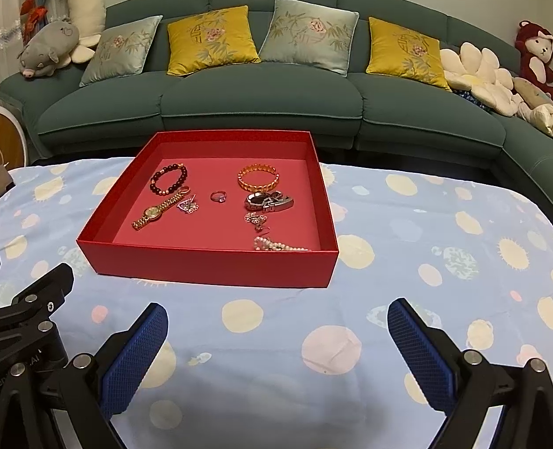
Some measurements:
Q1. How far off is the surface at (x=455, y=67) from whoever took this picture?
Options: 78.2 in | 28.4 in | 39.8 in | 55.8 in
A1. 39.8 in

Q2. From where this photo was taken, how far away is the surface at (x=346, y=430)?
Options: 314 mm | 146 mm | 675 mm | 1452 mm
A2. 146 mm

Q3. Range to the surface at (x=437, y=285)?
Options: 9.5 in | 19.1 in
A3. 9.5 in

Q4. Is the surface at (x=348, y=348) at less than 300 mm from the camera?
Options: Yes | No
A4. Yes

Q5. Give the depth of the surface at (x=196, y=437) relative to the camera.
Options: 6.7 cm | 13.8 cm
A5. 13.8 cm

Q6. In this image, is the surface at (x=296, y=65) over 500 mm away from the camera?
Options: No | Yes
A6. Yes

